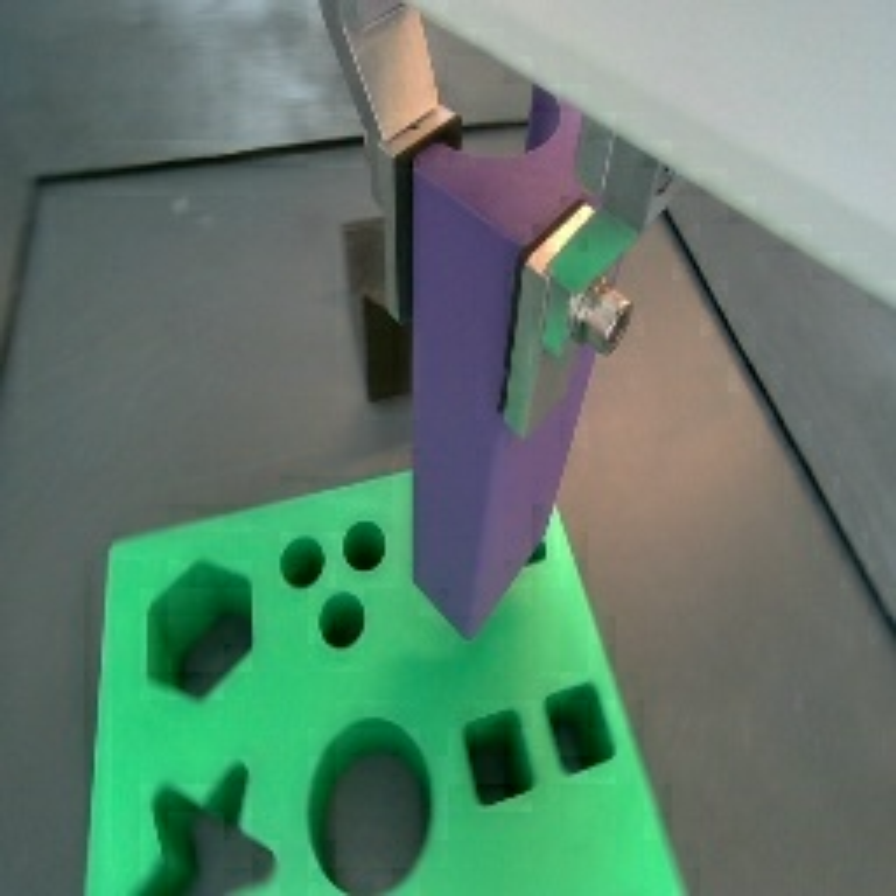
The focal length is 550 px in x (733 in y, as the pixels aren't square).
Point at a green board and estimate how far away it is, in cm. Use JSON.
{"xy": [519, 747], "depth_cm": 25.1}
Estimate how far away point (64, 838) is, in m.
0.257
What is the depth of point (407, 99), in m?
0.125
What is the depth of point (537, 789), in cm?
23.3
